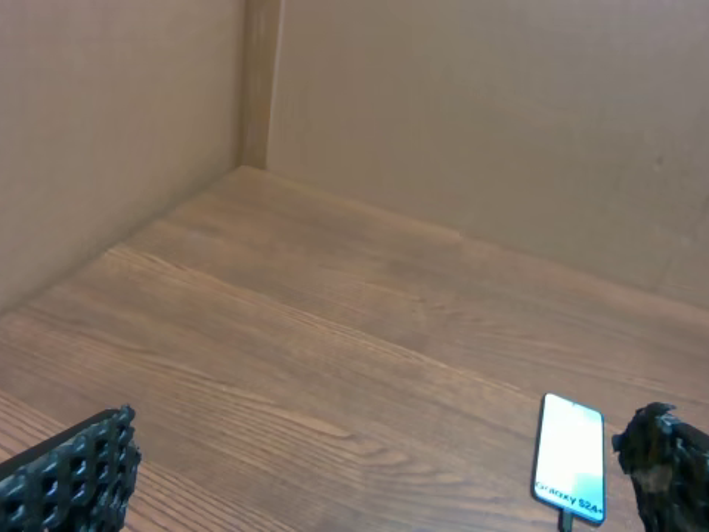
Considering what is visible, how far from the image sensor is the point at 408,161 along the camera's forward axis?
93.9 centimetres

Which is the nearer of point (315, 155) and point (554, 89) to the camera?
point (554, 89)

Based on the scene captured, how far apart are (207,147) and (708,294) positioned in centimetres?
98.6

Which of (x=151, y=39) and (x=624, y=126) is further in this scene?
(x=624, y=126)

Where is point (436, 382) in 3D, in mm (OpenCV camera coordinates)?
(107, 151, 622)

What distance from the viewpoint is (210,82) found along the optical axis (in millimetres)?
893

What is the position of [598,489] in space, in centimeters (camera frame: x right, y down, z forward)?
(27.0, 24.8, 51.9)

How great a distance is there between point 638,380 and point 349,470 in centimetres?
45.7

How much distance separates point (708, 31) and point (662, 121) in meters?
0.134

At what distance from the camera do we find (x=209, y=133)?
0.946 meters

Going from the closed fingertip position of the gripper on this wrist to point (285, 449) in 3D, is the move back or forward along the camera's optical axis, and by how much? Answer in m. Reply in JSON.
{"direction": "forward", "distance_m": 0.417}

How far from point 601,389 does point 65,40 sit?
0.826 meters

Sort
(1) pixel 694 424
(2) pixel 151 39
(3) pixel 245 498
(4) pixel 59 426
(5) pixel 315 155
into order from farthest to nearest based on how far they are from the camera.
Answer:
(5) pixel 315 155 → (2) pixel 151 39 → (1) pixel 694 424 → (4) pixel 59 426 → (3) pixel 245 498

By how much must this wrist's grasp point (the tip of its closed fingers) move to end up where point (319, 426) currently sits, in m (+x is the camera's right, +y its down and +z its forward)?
(-0.040, 0.147, 0.447)

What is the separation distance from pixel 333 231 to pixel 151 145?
337mm

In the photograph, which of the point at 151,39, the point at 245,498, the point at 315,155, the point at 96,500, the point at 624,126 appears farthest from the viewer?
the point at 315,155

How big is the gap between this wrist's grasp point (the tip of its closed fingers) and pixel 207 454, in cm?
45.8

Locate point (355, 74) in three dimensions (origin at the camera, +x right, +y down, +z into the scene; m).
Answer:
(0.002, -0.357, 0.895)

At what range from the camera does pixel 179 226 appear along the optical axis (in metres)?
0.828

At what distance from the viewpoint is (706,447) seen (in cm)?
7.6

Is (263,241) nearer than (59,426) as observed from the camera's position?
No

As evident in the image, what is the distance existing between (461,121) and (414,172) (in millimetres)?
133

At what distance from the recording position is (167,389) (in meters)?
0.555

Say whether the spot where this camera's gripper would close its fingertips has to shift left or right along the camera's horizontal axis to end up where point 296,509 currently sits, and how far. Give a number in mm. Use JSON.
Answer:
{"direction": "left", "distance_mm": 58}

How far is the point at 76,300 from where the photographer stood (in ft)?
2.129

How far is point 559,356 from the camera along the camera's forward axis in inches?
27.48

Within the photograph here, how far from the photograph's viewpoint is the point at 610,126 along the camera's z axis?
30.95 inches
